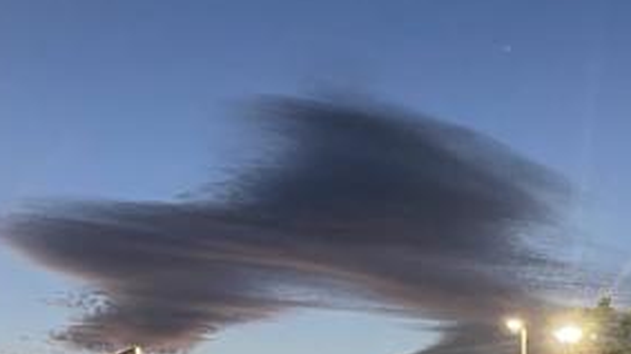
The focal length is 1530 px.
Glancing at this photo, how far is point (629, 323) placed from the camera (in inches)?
1061

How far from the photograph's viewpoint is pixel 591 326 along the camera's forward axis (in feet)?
90.3

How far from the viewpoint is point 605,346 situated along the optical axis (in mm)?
27150

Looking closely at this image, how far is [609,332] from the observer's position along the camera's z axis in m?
27.2

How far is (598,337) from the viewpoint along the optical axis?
27348 mm
